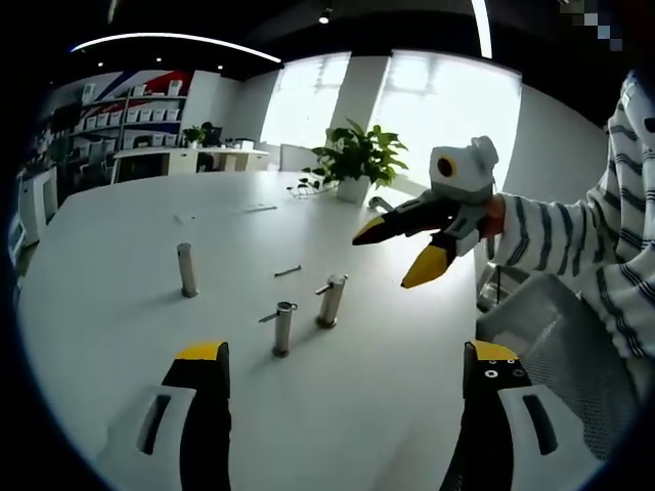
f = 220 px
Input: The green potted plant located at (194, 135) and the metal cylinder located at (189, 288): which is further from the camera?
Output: green potted plant
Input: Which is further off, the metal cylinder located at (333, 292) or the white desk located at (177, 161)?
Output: white desk
